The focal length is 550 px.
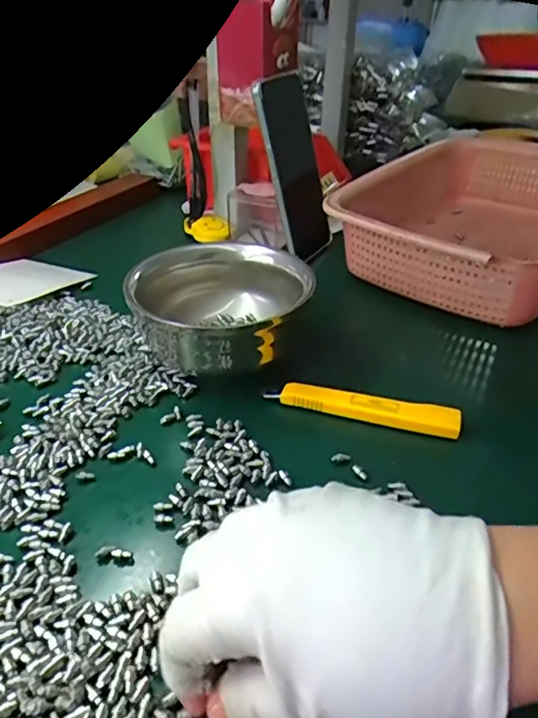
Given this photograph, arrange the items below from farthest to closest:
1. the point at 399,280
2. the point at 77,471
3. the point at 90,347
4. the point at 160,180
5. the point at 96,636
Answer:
1. the point at 160,180
2. the point at 399,280
3. the point at 90,347
4. the point at 77,471
5. the point at 96,636

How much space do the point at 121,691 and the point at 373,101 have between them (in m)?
0.759

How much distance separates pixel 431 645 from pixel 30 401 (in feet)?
0.981

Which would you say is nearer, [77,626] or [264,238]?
[77,626]

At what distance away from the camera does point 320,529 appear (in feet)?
0.625

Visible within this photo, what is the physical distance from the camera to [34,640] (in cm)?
23.4

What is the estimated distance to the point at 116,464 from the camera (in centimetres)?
32.2

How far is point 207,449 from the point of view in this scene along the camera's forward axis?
32.9cm

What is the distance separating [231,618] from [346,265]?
0.384m

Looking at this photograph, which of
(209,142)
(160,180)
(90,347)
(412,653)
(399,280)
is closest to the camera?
(412,653)

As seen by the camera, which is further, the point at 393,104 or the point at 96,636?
the point at 393,104

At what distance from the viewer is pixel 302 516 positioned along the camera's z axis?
0.654 feet

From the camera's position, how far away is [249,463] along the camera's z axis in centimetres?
31.9

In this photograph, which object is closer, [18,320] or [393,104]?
[18,320]

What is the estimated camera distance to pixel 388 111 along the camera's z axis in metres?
0.761

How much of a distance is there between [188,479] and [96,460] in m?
0.058

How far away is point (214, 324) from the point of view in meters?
0.427

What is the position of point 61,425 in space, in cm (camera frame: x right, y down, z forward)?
(-12.9, 4.1, 34.5)

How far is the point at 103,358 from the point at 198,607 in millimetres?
256

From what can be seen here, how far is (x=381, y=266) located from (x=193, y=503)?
273 millimetres

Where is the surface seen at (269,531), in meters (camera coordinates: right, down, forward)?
(0.000, 0.061, 0.196)

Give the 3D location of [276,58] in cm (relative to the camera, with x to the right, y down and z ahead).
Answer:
(0.7, -26.7, 49.1)

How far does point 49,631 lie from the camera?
0.777ft
